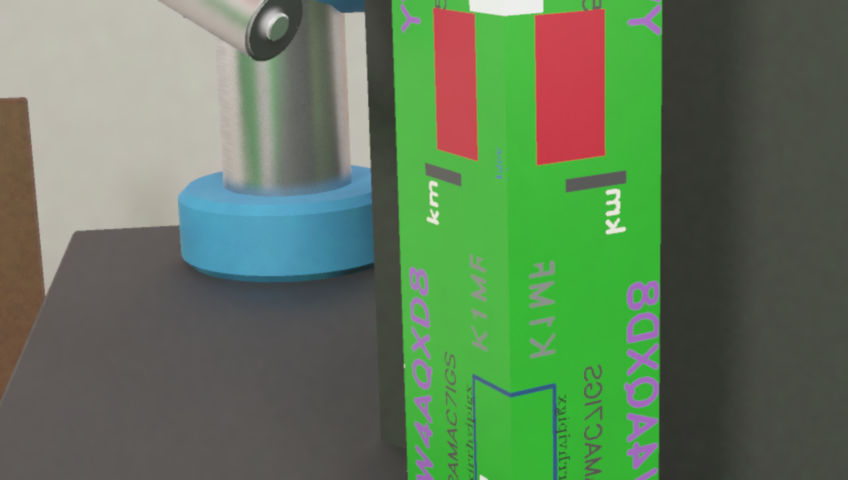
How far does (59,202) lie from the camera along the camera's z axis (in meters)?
3.909

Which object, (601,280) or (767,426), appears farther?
(767,426)

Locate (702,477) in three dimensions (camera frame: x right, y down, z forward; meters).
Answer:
(0.074, 0.063, 0.417)

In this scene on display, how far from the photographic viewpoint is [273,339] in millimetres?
616

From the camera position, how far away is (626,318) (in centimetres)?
33.7

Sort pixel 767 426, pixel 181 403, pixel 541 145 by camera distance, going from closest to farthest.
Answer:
pixel 541 145 → pixel 767 426 → pixel 181 403

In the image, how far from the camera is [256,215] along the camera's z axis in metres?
0.688

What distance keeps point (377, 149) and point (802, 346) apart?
153 millimetres

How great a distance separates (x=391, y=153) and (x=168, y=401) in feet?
0.443

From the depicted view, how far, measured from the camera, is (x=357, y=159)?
351.3 cm

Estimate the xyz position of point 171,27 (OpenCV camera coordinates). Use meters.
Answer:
(-0.584, -0.491, 3.646)

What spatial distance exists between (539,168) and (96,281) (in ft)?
1.400

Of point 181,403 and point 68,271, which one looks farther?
point 68,271

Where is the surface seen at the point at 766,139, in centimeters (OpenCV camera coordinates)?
(8.3, -2.4, 38.3)

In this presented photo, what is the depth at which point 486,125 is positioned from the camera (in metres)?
0.319

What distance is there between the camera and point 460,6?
1.053 ft

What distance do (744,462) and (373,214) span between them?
0.473 ft

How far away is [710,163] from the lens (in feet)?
1.298

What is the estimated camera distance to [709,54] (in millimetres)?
390

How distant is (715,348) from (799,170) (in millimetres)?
55

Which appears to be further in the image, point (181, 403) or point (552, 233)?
point (181, 403)

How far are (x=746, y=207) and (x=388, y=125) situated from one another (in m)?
0.128

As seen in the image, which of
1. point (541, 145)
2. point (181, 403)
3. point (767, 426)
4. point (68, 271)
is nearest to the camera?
point (541, 145)
